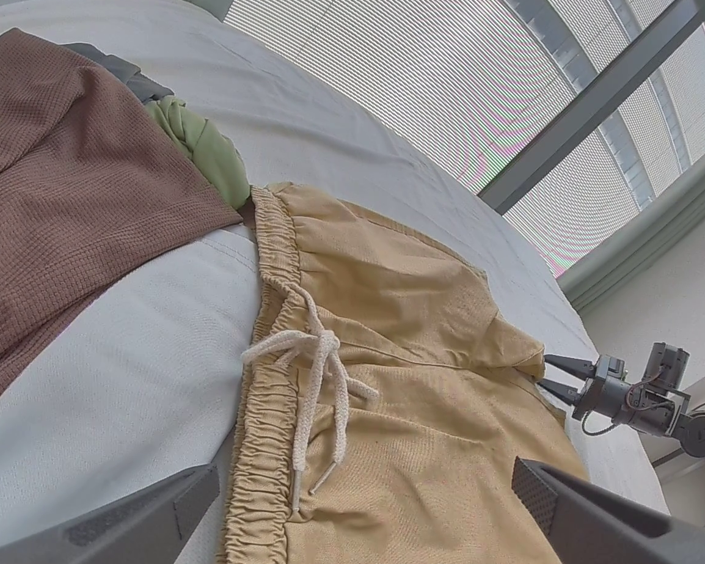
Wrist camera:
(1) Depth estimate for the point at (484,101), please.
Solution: Approximately 116 centimetres.
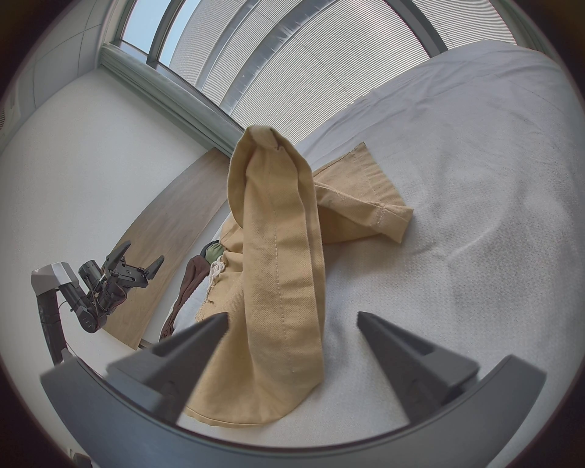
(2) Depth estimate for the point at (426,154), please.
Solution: Approximately 13 centimetres.
